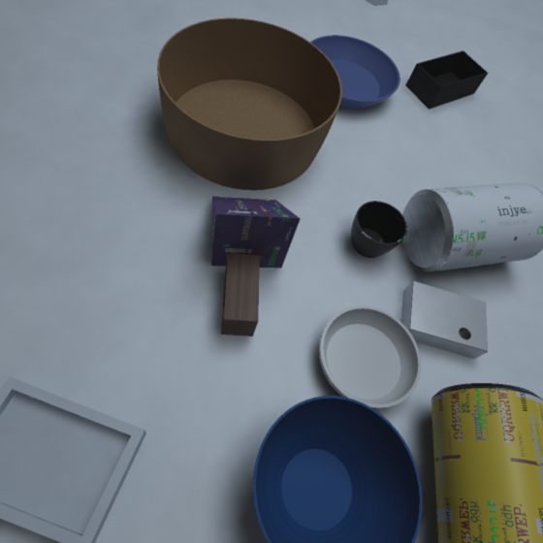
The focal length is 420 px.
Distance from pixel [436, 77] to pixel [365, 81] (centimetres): 11.0 centimetres
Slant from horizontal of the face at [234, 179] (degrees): 82 degrees
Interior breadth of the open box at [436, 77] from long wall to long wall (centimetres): 4.3 centimetres
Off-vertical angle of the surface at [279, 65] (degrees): 5 degrees
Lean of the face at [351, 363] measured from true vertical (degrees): 90 degrees
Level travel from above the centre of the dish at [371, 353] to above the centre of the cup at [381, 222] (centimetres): 11.9 centimetres
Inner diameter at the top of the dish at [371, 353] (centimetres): 7.8 centimetres
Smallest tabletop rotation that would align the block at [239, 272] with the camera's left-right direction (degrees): 90 degrees
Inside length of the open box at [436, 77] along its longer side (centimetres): 8.2 centimetres
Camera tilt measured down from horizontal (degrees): 59 degrees
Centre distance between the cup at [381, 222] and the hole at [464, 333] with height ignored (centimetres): 11.7 centimetres
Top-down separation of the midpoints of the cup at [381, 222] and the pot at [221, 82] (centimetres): 18.0 centimetres
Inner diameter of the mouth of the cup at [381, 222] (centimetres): 4.5 centimetres
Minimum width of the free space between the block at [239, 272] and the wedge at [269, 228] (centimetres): 0.6 centimetres
